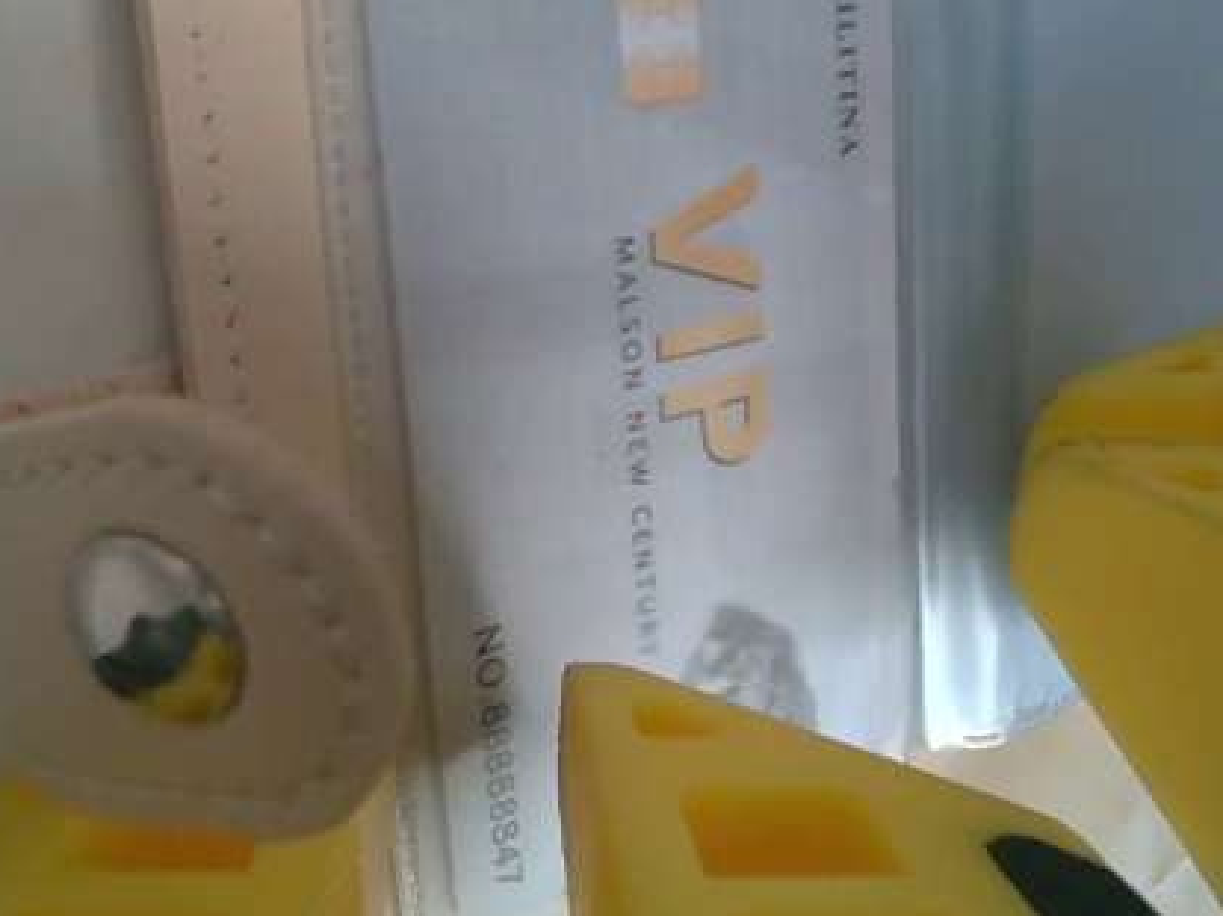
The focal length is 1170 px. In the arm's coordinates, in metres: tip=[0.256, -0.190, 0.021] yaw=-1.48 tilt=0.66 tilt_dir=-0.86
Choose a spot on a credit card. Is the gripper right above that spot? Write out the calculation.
Credit card: pixel (627, 429)
Spot straight below the gripper: (464, 703)
Error right in the image: about 0.015 m
Error up in the image: about 0.022 m
Image right, in the arm's axes = (cos(yaw), sin(yaw)) = (cos(-1.48), sin(-1.48)) = (0.091, -0.996)
Image up, in the arm's axes = (-sin(yaw), cos(yaw)) = (0.996, 0.091)
Move = error right * image right + error up * image up = 0.015 * (0.091, -0.996) + 0.022 * (0.996, 0.091) = (0.023, -0.013) m
Target = tip + move = (0.256, -0.190) + (0.023, -0.013) = (0.279, -0.203) m
Distance to move = sqrt(0.023^2 + (-0.013)^2) = 0.026 m
Lined up (within 0.02 m)? 0.026 >= 0.02, so no
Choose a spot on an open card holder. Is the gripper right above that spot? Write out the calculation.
Open card holder: pixel (240, 161)
Spot straight below the gripper: (464, 703)
Error right in the image: about -0.017 m
Error up in the image: about 0.045 m
Image right, in the arm's axes = (cos(yaw), sin(yaw)) = (cos(-1.48), sin(-1.48)) = (0.091, -0.996)
Image up, in the arm's axes = (-sin(yaw), cos(yaw)) = (0.996, 0.091)
Move = error right * image right + error up * image up = -0.017 * (0.091, -0.996) + 0.045 * (0.996, 0.091) = (0.043, 0.021) m
Target = tip + move = (0.256, -0.190) + (0.043, 0.021) = (0.299, -0.169) m
Distance to move = sqrt(0.043^2 + 0.021^2) = 0.048 m
Lined up (within 0.02 m)? 0.048 >= 0.02, so no
